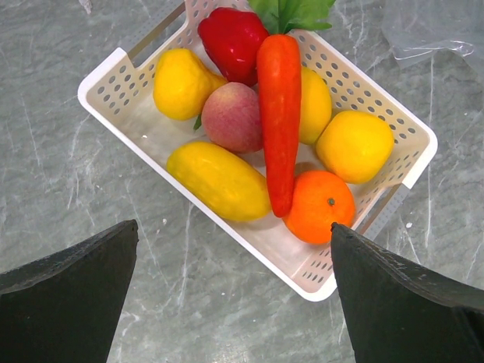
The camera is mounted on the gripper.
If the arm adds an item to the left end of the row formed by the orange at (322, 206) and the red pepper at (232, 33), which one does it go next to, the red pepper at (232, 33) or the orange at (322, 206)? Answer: the red pepper
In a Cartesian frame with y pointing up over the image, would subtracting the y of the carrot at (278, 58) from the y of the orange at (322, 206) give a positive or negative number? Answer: negative
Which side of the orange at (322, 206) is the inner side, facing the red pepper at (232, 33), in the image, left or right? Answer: left
